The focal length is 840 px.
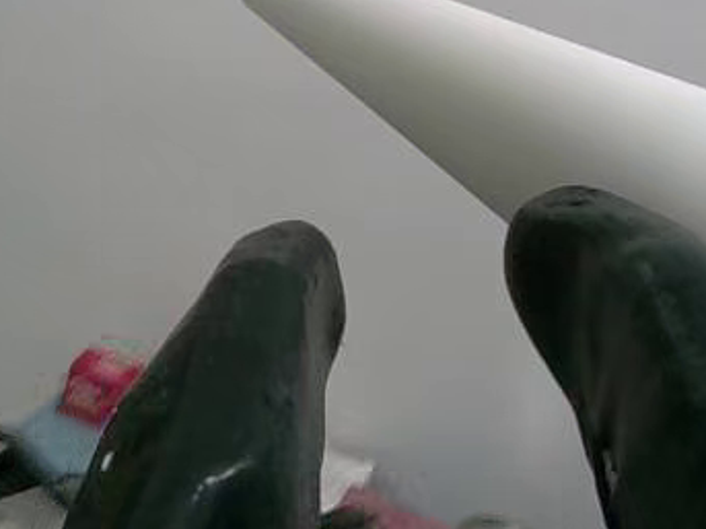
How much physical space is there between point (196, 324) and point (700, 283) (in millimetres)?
43

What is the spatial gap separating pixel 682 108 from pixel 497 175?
0.030 m

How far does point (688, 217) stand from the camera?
0.095m

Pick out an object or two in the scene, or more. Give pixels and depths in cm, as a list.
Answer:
- leg [632, 143]: 10.3 cm

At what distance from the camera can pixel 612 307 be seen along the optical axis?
0.076 meters

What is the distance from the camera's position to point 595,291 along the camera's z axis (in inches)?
3.14

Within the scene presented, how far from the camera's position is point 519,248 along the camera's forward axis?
0.096 metres

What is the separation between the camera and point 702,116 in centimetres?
10.1

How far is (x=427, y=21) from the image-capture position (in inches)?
5.77

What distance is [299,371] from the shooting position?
69mm

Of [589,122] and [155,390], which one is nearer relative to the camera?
[155,390]

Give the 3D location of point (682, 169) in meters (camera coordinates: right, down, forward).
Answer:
(0.039, -0.011, 0.097)

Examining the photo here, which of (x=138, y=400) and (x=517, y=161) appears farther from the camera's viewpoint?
(x=517, y=161)

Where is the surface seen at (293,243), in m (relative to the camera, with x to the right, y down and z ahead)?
(-0.006, -0.002, 0.089)

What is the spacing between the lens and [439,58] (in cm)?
13.6

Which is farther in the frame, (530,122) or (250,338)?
(530,122)
